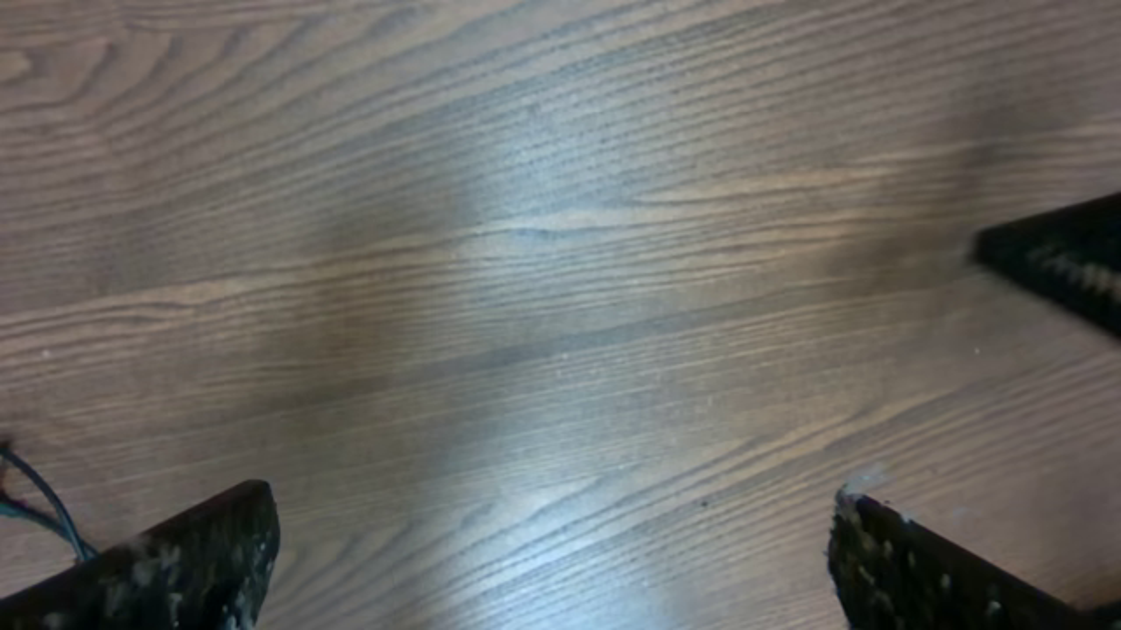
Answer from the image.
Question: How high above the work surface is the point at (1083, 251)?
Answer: 142 millimetres

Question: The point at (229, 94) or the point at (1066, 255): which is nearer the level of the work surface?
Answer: the point at (229, 94)

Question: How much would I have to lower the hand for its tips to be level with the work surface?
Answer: 240 millimetres

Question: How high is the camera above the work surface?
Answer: 328 millimetres

